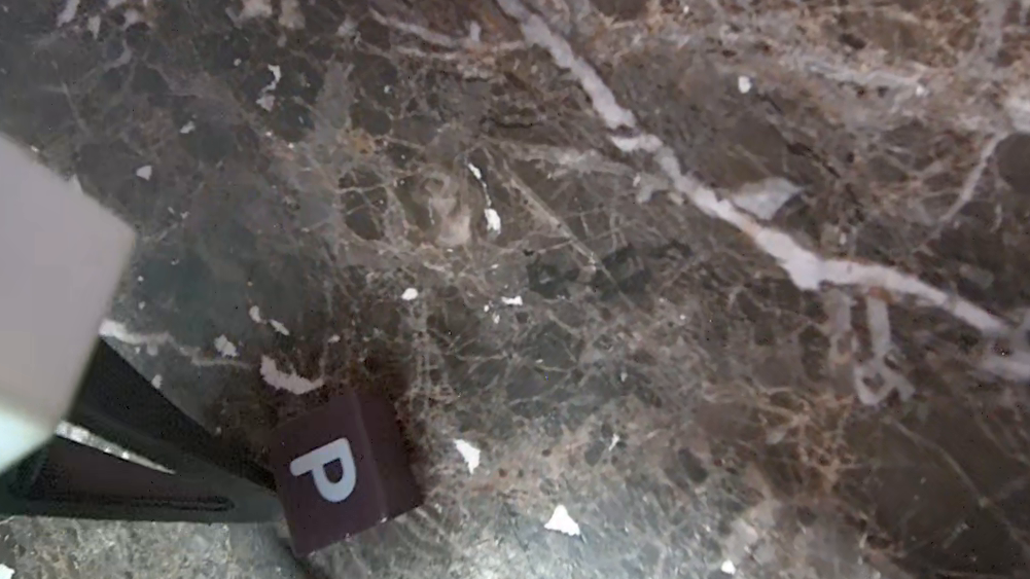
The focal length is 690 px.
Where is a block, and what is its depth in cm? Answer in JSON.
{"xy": [348, 485], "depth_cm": 17.2}
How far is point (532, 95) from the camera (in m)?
0.175
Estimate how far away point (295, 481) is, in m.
0.177
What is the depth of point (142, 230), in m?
0.212
